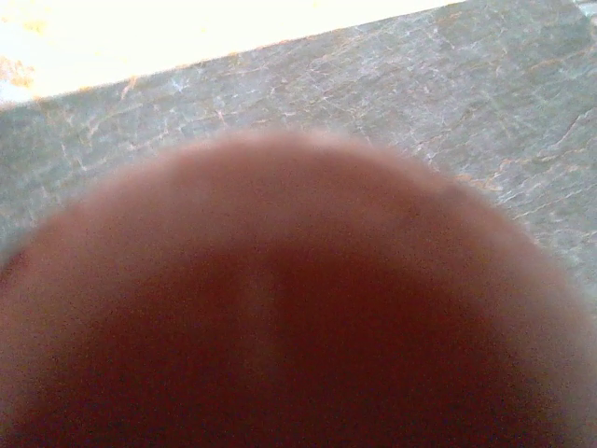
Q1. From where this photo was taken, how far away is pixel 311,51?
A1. About 45.3 cm

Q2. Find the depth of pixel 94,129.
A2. About 44.8 cm

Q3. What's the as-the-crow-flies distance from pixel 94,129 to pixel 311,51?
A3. About 28.5 cm

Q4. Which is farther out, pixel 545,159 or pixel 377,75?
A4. Pixel 377,75

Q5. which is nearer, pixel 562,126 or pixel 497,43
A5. Pixel 562,126

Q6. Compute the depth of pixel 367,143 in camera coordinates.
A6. About 36.6 cm

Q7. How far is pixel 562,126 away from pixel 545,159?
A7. About 4.4 cm

